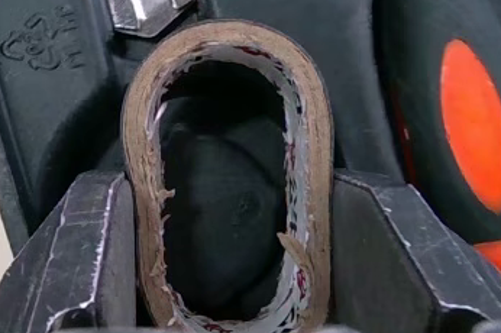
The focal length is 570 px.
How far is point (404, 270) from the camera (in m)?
0.07
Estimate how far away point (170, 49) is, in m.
0.10
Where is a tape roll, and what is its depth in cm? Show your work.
Position in the image: (297, 310)
Edges: (136, 200), (331, 185)
Span in pixels = sqrt((331 - 136)^2 + (200 - 185)^2) = 196 px
True span ≈ 3.2 cm
Depth = focal length * true span / span in pixels = 570 * 3.2 / 196 = 9.3 cm
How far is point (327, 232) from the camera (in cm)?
9.2
